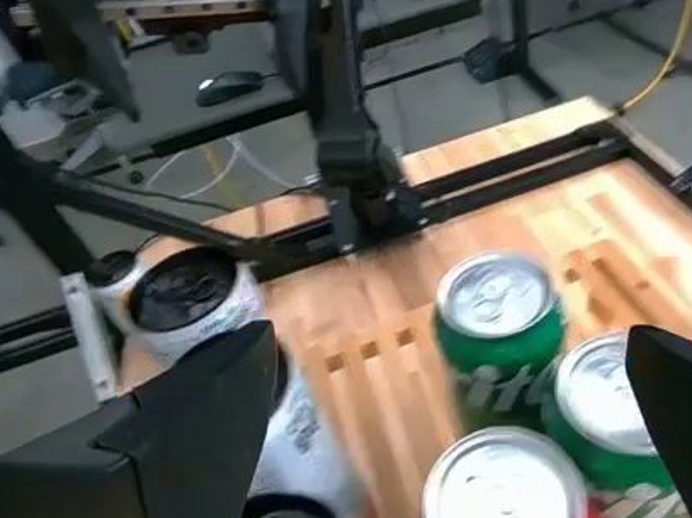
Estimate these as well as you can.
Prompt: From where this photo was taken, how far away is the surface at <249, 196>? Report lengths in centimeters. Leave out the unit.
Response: 245.7

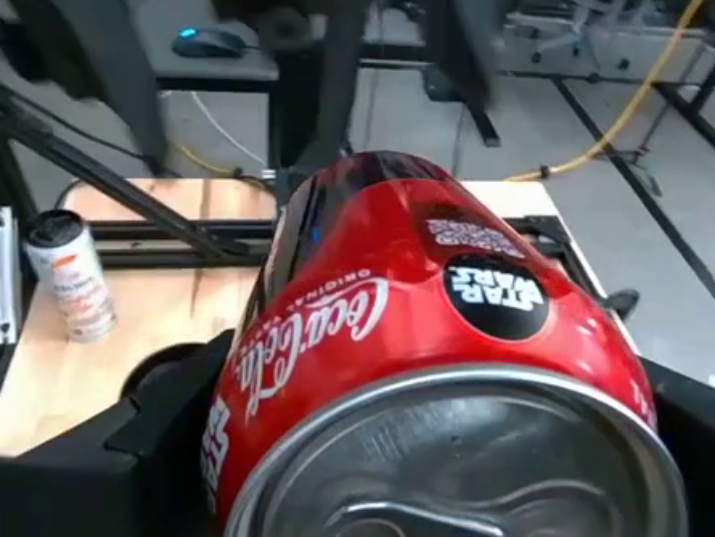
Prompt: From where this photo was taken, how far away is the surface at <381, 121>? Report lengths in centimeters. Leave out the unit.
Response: 252.1

